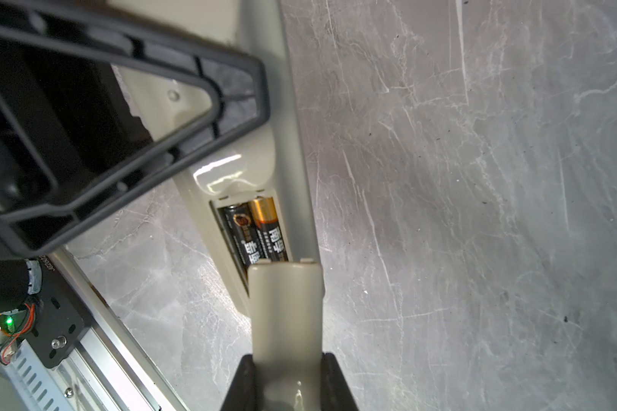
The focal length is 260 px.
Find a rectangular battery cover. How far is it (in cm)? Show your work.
Pixel: (285, 285)
Edges: (252, 338), (321, 338)
Span in pixels = 321 - 252 = 69 px
True span: about 2.3 cm
Distance from the camera = focal length * true span / span in pixels = 260 * 2.3 / 69 = 8.7 cm
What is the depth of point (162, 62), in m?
0.06
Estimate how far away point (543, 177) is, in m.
0.21
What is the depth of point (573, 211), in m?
0.21
